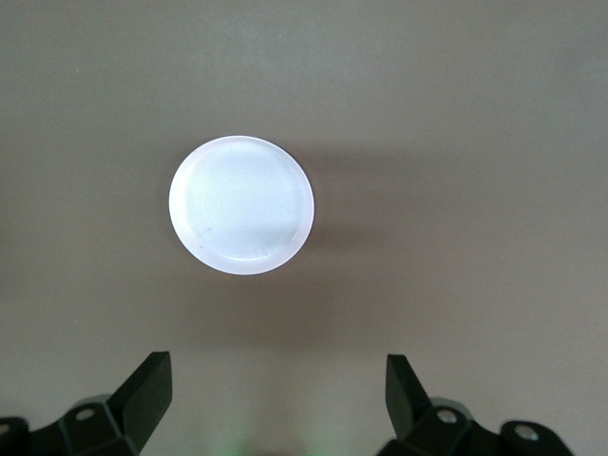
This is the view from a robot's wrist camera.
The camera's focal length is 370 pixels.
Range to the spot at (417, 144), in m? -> 0.471 m
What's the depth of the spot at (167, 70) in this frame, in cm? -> 43.3 cm
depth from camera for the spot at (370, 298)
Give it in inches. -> 21.4 in
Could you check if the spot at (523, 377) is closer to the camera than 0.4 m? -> No
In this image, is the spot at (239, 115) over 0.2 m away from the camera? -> Yes
